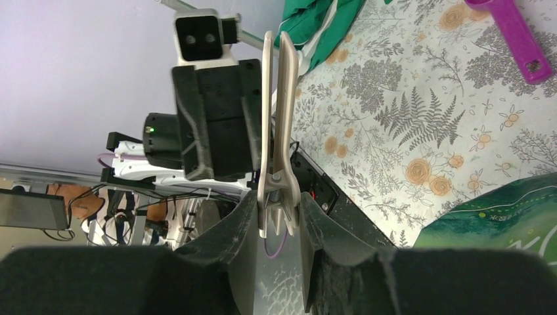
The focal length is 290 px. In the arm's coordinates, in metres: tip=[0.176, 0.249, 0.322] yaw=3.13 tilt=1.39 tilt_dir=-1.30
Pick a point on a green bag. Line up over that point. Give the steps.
Green bag: pixel (507, 220)
Going straight down, the gripper lands at: (279, 195)
Error right in the picture ≈ 0.029 m
Error up in the picture ≈ -0.002 m
Picture right, in the arm's axes = (cos(yaw), sin(yaw)) = (cos(3.13), sin(3.13)) = (-1.000, 0.012)
Picture up, in the arm's axes = (-sin(yaw), cos(yaw)) = (-0.012, -1.000)
Move = error right * picture right + error up * picture up = 0.029 * (-1.000, 0.012) + (-0.002) * (-0.012, -1.000) = (-0.029, 0.002) m
Target = tip + move = (0.176, 0.249) + (-0.029, 0.002) = (0.147, 0.251) m
Distance to move = sqrt((-0.029)^2 + 0.002^2) = 0.029 m
Lined up before the move (within 0.02 m)? 0.029 >= 0.02, so no
